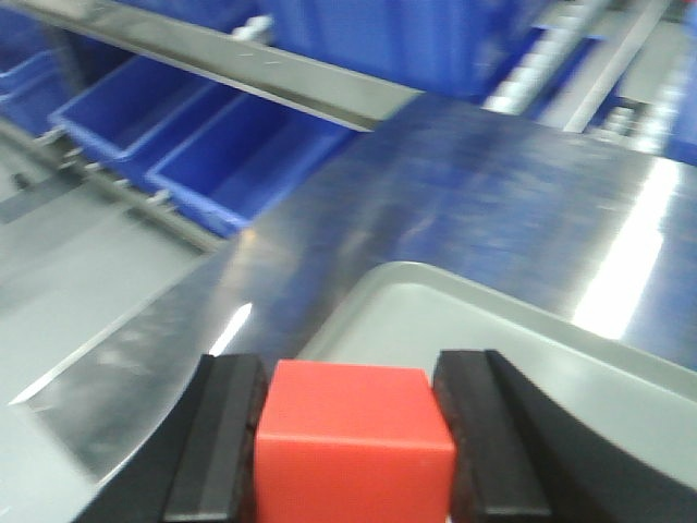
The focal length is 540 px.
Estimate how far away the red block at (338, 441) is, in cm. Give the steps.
Physical span: about 3.3 cm
Edge pixels: (255, 441), (452, 441)
Apparent span = 452 - 255 = 197 px
Depth = focal length * physical span / apparent span = 540 * 3.3 / 197 = 9.0 cm
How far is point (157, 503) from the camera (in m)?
0.073
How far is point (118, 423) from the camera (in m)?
0.356
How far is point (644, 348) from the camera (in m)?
0.354
